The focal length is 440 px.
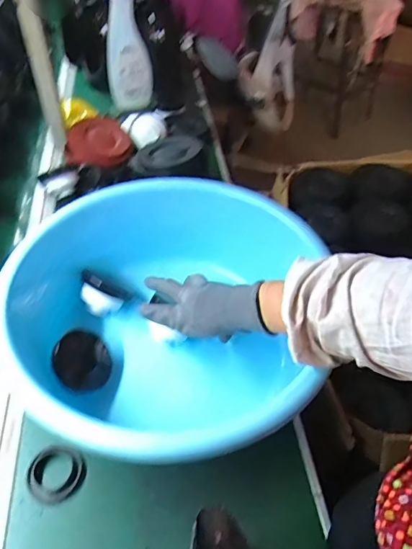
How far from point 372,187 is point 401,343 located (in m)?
0.74

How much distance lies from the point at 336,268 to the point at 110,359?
1.076 feet

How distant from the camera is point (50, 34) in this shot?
3.970 feet

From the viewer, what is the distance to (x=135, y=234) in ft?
2.11

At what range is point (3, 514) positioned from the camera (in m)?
0.46

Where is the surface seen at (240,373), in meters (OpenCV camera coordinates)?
(0.046, 0.129, 0.573)

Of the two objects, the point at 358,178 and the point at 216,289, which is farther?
the point at 358,178

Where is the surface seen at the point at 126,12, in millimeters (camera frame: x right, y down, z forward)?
(-163, -536, 898)

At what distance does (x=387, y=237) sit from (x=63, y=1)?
3.359 feet

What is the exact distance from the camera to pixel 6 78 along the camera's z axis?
931 mm

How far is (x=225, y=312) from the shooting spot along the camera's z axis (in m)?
0.46

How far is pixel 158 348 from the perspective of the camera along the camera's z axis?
59.0 cm

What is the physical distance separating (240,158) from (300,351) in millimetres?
1934

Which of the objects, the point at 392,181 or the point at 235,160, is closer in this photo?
the point at 392,181

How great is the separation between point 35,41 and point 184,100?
422 millimetres

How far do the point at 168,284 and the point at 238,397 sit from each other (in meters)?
0.18

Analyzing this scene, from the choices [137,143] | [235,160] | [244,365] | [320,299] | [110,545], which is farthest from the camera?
[235,160]

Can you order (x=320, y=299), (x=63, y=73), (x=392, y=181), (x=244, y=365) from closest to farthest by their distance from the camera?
1. (x=320, y=299)
2. (x=244, y=365)
3. (x=392, y=181)
4. (x=63, y=73)

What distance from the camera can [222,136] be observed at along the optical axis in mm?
2043

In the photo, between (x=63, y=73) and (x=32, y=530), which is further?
(x=63, y=73)

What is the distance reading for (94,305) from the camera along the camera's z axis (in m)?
0.60

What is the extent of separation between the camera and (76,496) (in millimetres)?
466

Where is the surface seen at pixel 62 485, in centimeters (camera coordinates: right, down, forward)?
(-15.3, 22.6, 46.9)
